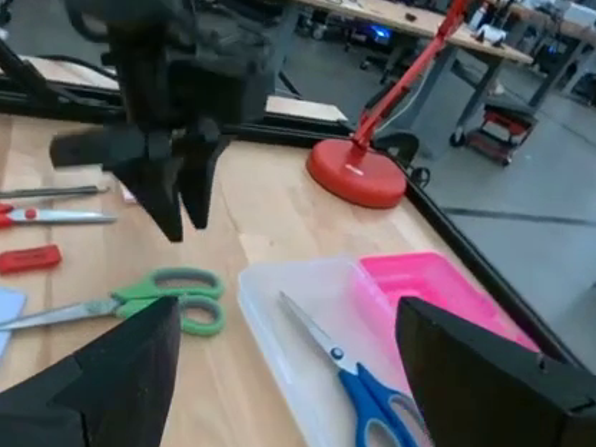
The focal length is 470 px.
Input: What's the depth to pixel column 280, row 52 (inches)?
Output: Roughly 111.5 in.
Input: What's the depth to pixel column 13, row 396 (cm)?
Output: Around 5.7 cm.
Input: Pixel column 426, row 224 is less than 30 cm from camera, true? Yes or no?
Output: No
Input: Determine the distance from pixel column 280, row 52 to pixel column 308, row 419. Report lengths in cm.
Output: 275.5 cm
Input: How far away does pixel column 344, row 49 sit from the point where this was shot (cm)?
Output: Approximately 462.5 cm.
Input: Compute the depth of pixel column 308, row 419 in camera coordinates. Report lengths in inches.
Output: Close to 13.7 in.
